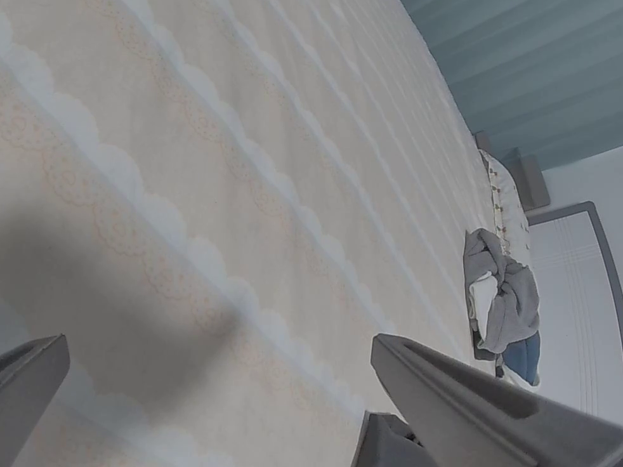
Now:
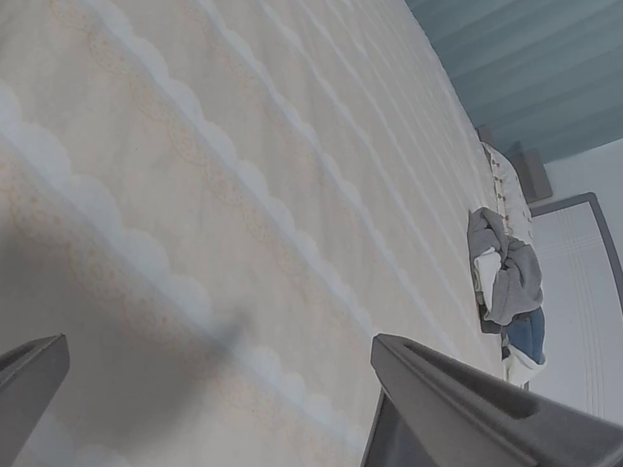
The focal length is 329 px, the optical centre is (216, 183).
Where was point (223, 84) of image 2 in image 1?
[173, 138]
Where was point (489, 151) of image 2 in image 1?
[487, 159]
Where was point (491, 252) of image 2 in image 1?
[487, 277]
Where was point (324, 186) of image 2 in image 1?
[299, 247]
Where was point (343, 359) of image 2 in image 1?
[311, 438]
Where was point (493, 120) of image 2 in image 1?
[491, 126]
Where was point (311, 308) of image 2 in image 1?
[273, 394]
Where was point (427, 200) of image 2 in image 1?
[421, 232]
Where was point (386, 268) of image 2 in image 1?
[370, 325]
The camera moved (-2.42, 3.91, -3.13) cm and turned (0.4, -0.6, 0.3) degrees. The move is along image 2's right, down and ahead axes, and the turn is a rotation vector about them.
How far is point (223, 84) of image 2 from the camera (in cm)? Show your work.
Match in image 1: (173, 138)
Lens distortion: small
Without the rotation = (173, 138) rotated by (-0.4, 0.6, -0.3) degrees = (176, 141)
Disparity in y = 141 - 84 = 57 px
Pixels from centre = 141 - 183 = -42 px
Depth = (focal length * move down - pixels from centre * move ahead) / disparity = (329 * 3.91 - (-42) * (-3.13)) / 57 = (1286.39 - 131.46) / 57 = 1154.93 / 57 = 20.3 cm
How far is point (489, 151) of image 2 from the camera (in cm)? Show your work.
Match in image 1: (487, 159)
Lens distortion: too large to triangulate
Estimated depth: about 118.0 cm
